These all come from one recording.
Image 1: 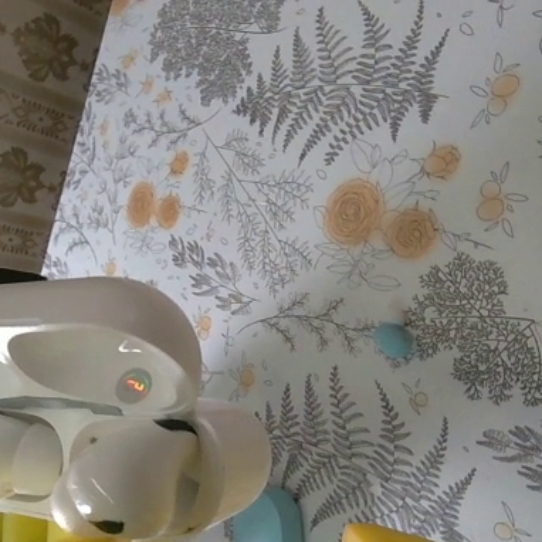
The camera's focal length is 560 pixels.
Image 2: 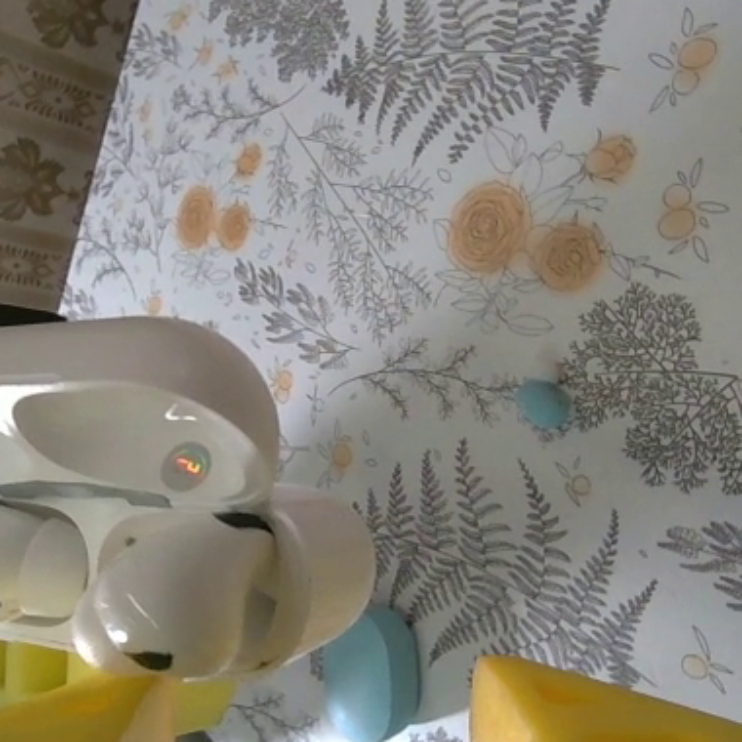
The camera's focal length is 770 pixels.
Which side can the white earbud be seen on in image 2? Left
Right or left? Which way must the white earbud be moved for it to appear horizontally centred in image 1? Right
